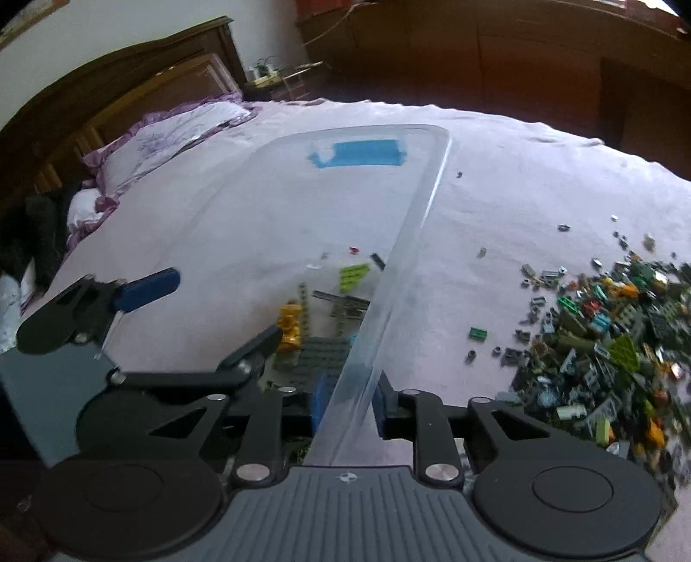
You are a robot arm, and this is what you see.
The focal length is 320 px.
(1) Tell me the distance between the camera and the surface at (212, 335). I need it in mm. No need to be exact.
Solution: 345 mm
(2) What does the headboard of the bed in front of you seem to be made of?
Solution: Dark brown wood
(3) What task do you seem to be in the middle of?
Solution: Sorting toy bricks into a bin
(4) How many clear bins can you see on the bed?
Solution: One
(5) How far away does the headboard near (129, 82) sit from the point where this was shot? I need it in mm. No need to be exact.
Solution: 962 mm
